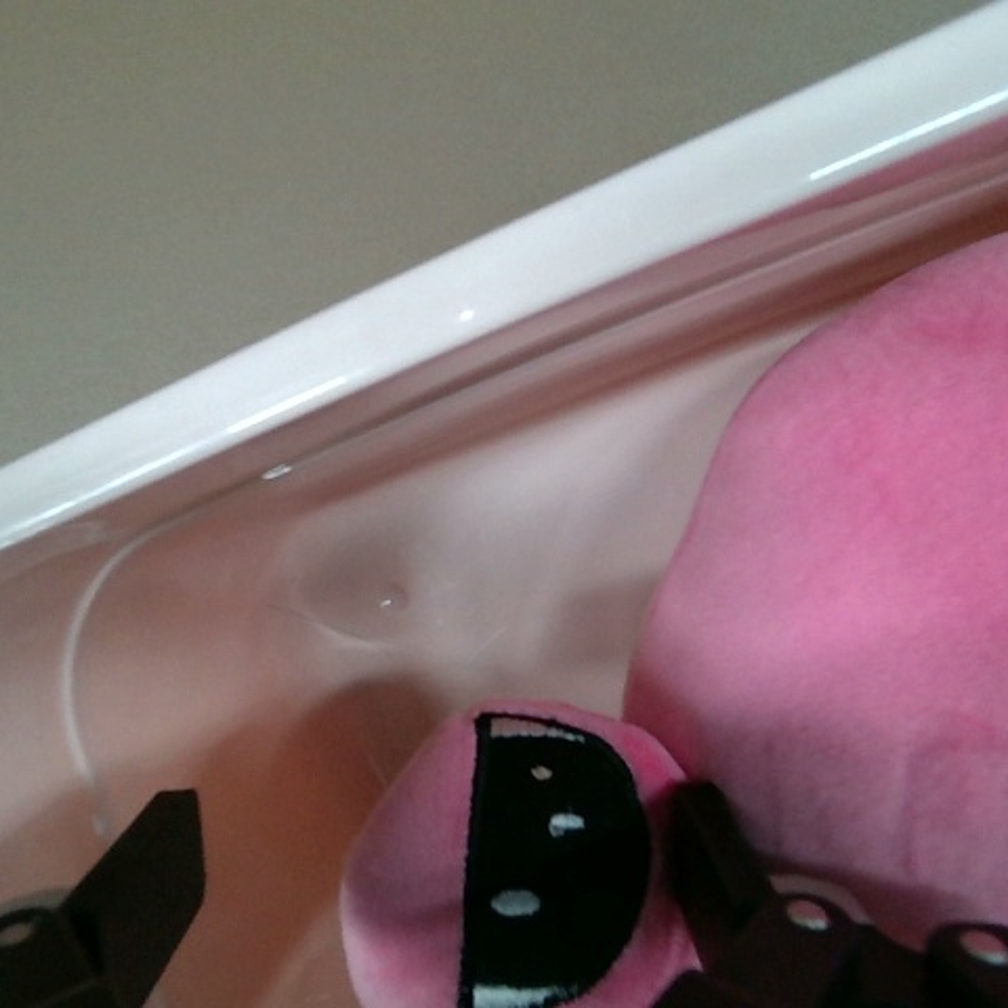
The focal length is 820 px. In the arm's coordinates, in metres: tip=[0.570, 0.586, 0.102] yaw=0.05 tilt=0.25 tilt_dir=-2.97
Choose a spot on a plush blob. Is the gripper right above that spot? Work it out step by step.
Plush blob: at (901, 649)
Going straight down, the gripper lands at: (440, 803)
Gap right in the image ≈ 0.084 m
Gap up in the image ≈ 0.037 m
Image right, in the arm's axes = (cos(yaw), sin(yaw)) = (cos(0.05), sin(0.05)) = (0.999, 0.050)
Image up, in the arm's axes = (-sin(yaw), cos(yaw)) = (-0.050, 0.999)
Move = gap right * image right + gap up * image up = 0.084 * (0.999, 0.050) + 0.037 * (-0.050, 0.999) = (0.082, 0.041) m
Target = tip + move = (0.570, 0.586) + (0.082, 0.041) = (0.652, 0.627) m
Length of the move = sqrt(0.082^2 + 0.041^2) = 0.092 m
Lined up (within 0.02 m)? 0.092 >= 0.02, so no
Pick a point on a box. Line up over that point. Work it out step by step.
Box: at (408, 513)
Going straight down, the gripper lands at: (440, 803)
Gap right in the image ≈ -0.038 m
Gap up in the image ≈ 0.045 m
Image right, in the arm's axes = (cos(yaw), sin(yaw)) = (cos(0.05), sin(0.05)) = (0.999, 0.050)
Image up, in the arm's axes = (-sin(yaw), cos(yaw)) = (-0.050, 0.999)
Move = gap right * image right + gap up * image up = -0.038 * (0.999, 0.050) + 0.045 * (-0.050, 0.999) = (-0.040, 0.043) m
Target = tip + move = (0.570, 0.586) + (-0.040, 0.043) = (0.530, 0.629) m
Length of the move = sqrt((-0.040)^2 + 0.043^2) = 0.059 m
Already lined up (within 0.02 m)? 0.059 >= 0.02, so no
